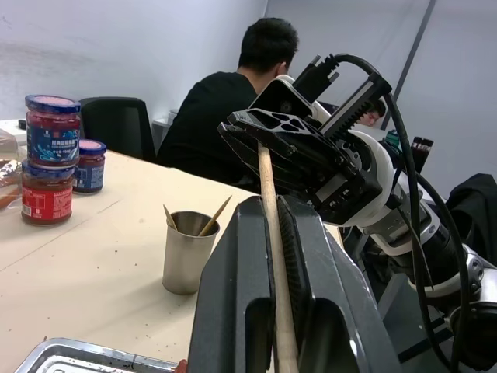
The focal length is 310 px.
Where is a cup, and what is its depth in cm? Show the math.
Location: (189, 250)
Endpoints: (170, 291), (198, 212)
Apparent span = √((198 − 170)² + (291 − 212)²) = 84 px
Physical span ≈ 10.4 cm
Depth = focal length × physical span ÷ apparent span = 310 × 10.4 ÷ 84 = 38.4 cm
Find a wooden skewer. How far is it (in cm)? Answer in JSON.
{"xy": [285, 332], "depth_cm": 6.5}
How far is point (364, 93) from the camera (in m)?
0.181
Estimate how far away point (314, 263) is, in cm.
6.3
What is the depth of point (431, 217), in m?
0.260
